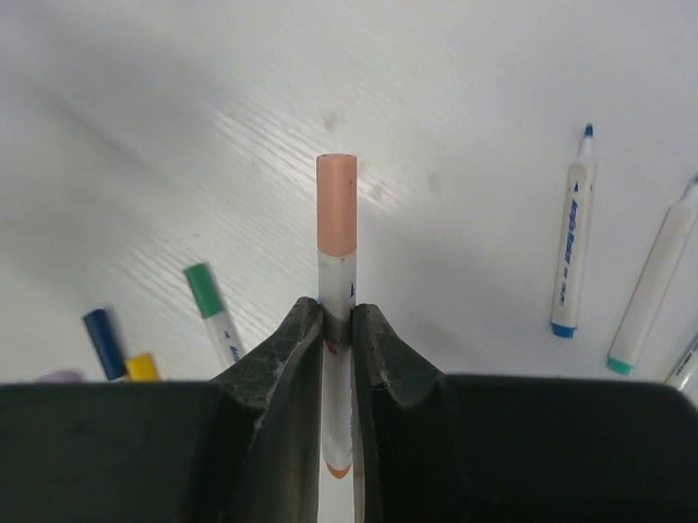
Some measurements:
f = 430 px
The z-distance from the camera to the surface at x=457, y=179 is 9.1 in.
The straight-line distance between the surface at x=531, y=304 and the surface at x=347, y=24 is 7.2 in.
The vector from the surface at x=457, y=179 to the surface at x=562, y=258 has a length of 2.8 in.
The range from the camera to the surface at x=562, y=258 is 8.9 in.
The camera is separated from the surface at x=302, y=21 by 9.1 in.
